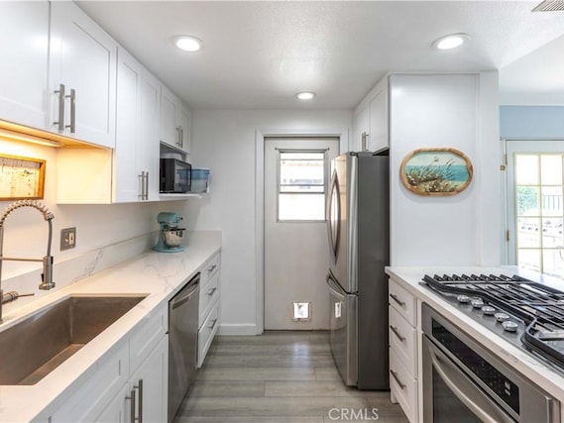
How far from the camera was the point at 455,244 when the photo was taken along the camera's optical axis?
6.79 ft

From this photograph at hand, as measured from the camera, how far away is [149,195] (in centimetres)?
202

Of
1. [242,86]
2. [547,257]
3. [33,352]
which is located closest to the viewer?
[33,352]

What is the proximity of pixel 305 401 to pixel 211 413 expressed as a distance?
0.64m

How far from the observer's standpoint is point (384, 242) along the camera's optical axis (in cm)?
207

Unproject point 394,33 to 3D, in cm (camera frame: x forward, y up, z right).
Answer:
(157, 99, 63)

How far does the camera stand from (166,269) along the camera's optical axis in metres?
1.96

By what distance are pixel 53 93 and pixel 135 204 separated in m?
1.37

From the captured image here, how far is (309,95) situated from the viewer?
253 centimetres

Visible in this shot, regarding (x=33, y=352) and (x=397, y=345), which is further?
(x=397, y=345)

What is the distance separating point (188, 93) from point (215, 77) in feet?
1.53

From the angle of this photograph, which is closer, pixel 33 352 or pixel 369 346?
pixel 33 352

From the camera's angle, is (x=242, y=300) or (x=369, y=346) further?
(x=242, y=300)

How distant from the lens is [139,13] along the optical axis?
55.6 inches

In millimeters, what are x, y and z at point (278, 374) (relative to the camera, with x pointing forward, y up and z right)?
(2295, -1324, -32)

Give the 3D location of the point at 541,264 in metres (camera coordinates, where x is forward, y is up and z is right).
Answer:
(2.96, -0.57, 2.74)

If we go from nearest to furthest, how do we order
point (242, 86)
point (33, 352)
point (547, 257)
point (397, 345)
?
1. point (33, 352)
2. point (397, 345)
3. point (242, 86)
4. point (547, 257)

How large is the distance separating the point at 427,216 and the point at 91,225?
92.1 inches

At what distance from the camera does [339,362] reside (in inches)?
89.3

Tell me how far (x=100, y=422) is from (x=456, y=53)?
2561 mm

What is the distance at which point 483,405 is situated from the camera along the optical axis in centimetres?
102

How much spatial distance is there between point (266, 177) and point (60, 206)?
1883mm

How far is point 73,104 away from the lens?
4.14 feet
